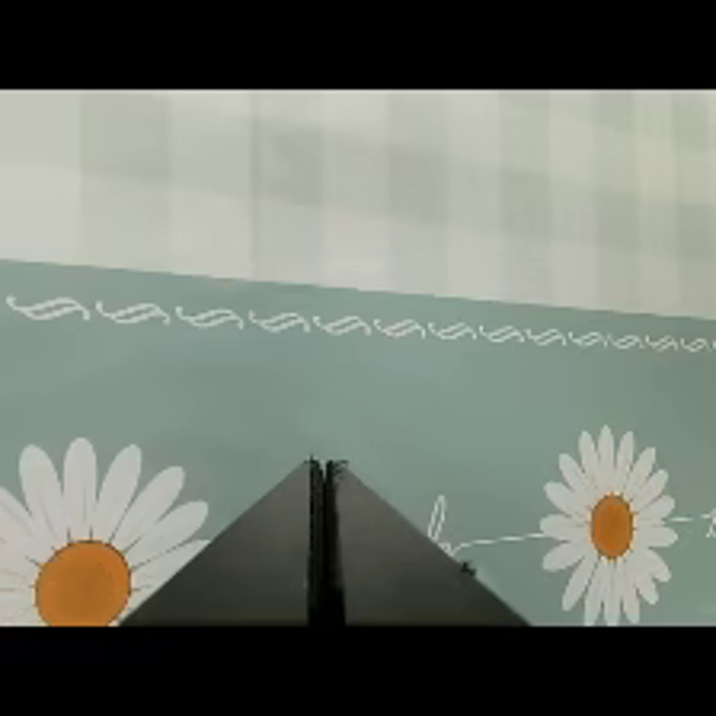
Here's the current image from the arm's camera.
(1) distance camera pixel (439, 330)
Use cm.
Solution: Roughly 41.6 cm.
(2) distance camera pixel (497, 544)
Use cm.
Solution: Roughly 42.3 cm.
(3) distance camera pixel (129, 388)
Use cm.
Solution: Roughly 33.0 cm.
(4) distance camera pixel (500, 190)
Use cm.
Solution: Roughly 44.4 cm.
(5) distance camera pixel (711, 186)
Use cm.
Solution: Roughly 54.4 cm.
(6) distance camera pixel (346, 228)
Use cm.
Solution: Roughly 39.0 cm.
